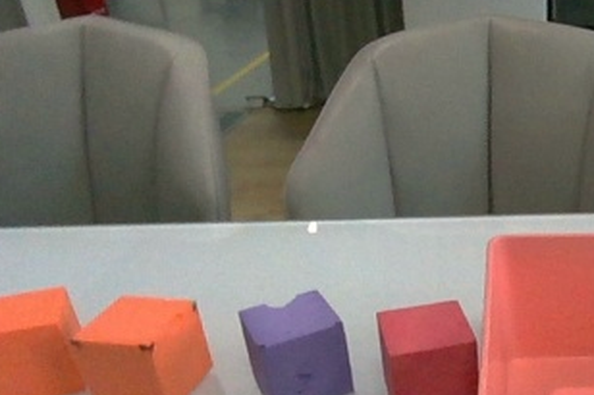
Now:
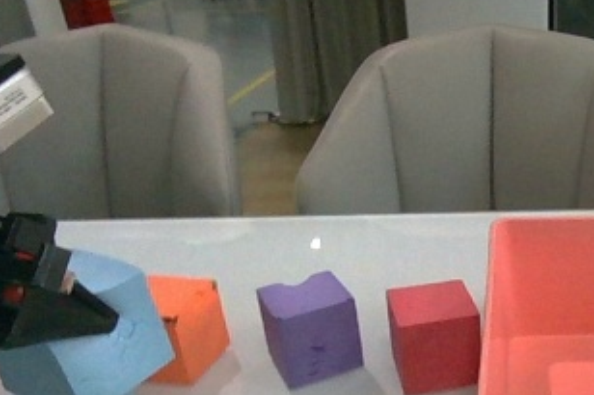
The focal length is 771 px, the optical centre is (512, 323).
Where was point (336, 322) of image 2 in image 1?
[323, 348]
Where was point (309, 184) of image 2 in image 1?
[299, 185]
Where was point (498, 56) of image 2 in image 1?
[495, 50]
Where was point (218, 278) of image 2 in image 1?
[199, 297]
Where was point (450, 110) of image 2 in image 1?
[446, 107]
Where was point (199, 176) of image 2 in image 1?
[184, 176]
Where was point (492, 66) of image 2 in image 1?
[490, 60]
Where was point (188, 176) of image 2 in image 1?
[172, 176]
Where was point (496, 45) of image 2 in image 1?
[493, 37]
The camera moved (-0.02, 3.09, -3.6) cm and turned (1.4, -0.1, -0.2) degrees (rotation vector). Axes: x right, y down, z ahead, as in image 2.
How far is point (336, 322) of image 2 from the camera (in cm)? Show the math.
In image 1: (323, 348)
Lens distortion: small
With the camera's turn undone = (323, 348) rotated by (-1.4, 0.1, 0.2) degrees = (324, 366)
Disparity in y = 366 - 322 = 44 px
Pixels from centre = 366 - 323 = 43 px
Depth = (focal length · move down - pixels from centre · move ahead) / disparity = (771 · 3.09 - 43 · (-3.6)) / 44 = (2382.39 - (-154.8)) / 44 = 2537.19 / 44 = 57.7 cm
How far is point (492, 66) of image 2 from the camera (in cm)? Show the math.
In image 1: (490, 60)
Lens distortion: small
With the camera's turn undone = (490, 60) rotated by (-1.4, 0.1, 0.2) degrees = (492, 81)
Disparity in y = 81 - 66 = 15 px
Pixels from centre = 81 - 323 = -242 px
Depth = (focal length · move down - pixels from centre · move ahead) / disparity = (771 · 3.09 - (-242) · (-3.6)) / 15 = (2382.39 - 871.2) / 15 = 1511.19 / 15 = 100.7 cm
